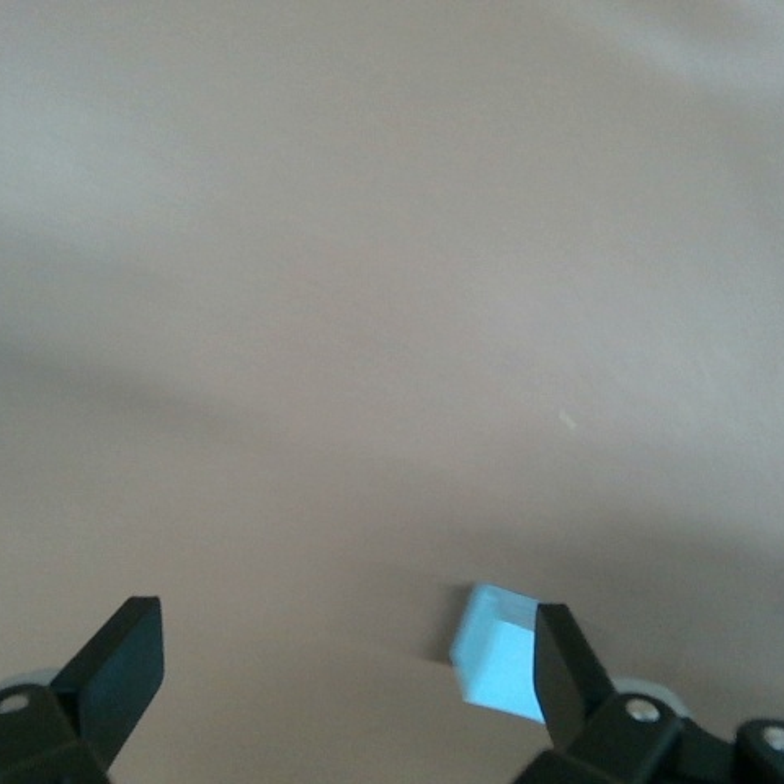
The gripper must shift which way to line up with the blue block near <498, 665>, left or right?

right

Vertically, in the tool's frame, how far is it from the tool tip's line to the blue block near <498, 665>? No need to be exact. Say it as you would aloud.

one hundred thirty-three millimetres down

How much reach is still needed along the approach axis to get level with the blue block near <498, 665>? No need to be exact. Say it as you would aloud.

two hundred thirty-six millimetres

